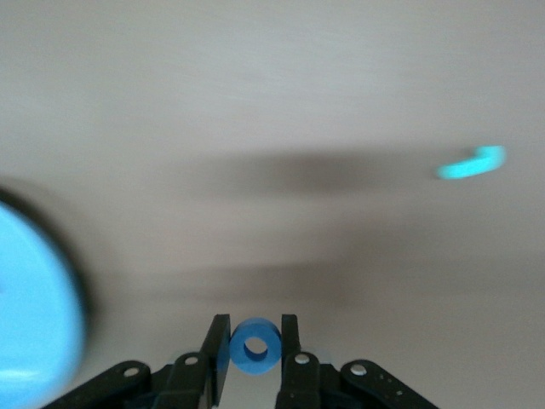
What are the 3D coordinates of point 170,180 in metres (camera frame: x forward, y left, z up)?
(0.234, 0.074, 0.020)

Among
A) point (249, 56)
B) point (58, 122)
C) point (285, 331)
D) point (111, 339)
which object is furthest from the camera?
point (111, 339)

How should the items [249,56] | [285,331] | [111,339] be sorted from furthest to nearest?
[111,339], [249,56], [285,331]

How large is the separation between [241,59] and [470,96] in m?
0.146

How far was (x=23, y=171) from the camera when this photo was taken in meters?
0.242

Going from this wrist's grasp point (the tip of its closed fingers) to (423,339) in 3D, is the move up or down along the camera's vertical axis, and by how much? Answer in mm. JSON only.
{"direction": "down", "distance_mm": 38}

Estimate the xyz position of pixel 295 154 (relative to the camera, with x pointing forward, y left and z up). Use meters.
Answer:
(0.222, -0.014, 0.036)

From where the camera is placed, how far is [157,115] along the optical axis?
8.80 inches

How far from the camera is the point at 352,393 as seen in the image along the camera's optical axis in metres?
0.103

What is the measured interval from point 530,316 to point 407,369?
9.6 centimetres

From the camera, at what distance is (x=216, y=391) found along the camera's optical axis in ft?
0.420

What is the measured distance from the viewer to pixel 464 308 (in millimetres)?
240

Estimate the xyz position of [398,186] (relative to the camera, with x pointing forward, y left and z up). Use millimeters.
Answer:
(222, -83, 15)

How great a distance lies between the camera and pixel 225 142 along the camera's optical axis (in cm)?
22.4

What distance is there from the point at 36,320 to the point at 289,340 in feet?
0.793

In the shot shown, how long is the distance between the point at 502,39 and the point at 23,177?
335mm

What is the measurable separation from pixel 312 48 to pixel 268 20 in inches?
1.25

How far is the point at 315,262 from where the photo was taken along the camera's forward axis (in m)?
0.241

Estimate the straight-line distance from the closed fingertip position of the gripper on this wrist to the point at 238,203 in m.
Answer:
0.097

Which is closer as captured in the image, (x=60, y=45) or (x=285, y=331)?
(x=285, y=331)

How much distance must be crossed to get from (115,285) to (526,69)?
31.9 centimetres

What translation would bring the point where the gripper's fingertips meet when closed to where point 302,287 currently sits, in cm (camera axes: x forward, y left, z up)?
(8.3, -3.1, 0.3)

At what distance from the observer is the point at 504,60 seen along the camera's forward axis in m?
0.197

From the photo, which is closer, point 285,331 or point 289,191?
point 285,331

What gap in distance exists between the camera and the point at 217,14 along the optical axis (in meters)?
0.204

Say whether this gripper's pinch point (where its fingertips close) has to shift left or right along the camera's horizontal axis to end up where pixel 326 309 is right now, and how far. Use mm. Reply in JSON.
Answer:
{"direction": "right", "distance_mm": 49}
